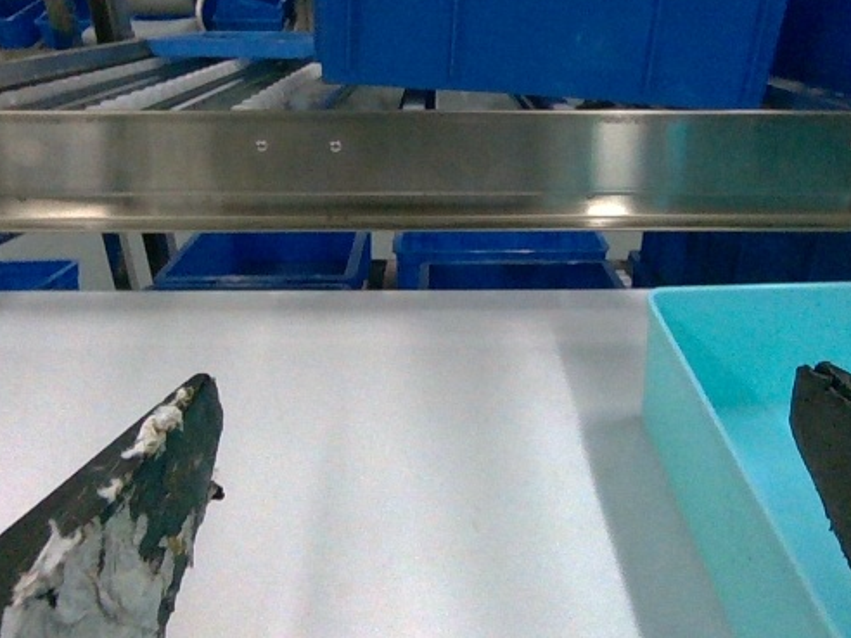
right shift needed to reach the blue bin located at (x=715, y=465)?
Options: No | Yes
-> Yes
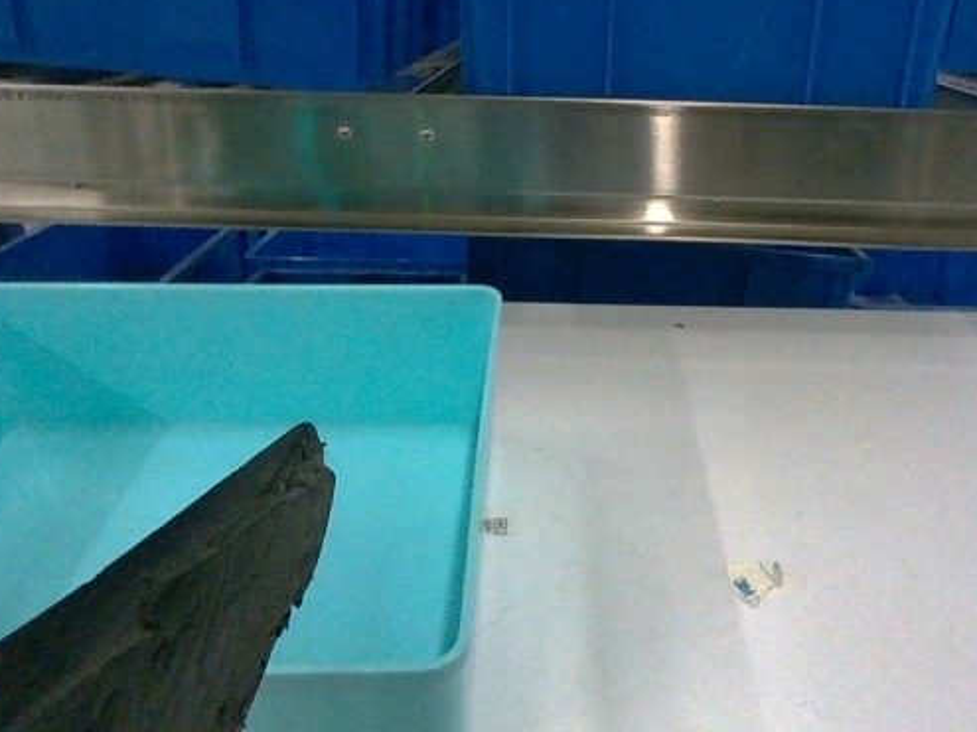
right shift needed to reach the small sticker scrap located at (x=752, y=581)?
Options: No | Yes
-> Yes
